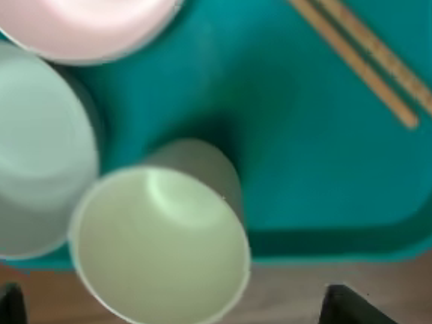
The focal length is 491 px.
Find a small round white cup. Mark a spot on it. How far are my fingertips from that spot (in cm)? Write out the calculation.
Where the fingertips would meet: pixel (169, 310), depth ~ 9.5 cm
Small round white cup: pixel (161, 249), depth ~ 24.6 cm
Ahead = object depth - fingertip depth = 24.6 - 9.5 = 15.1 cm
Right of the fingertips ~ -0.4 cm
Down from the fingertips ~ 2.5 cm
Total distance = sqrt(ahead**2 + right**2 + down**2) = sqrt(15.1**2 + (-0.4)**2 + 2.5**2) = 15.3 cm
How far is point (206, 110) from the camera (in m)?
0.276
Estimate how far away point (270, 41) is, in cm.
26.0
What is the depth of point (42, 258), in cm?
31.0
